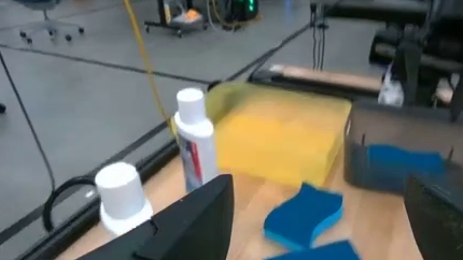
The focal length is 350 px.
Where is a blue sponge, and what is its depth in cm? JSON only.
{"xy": [309, 212], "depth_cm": 44.1}
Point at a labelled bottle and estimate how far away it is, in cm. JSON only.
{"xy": [192, 121], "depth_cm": 34.9}
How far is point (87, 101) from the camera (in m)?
2.74
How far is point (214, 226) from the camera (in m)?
0.09
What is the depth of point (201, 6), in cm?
510.7
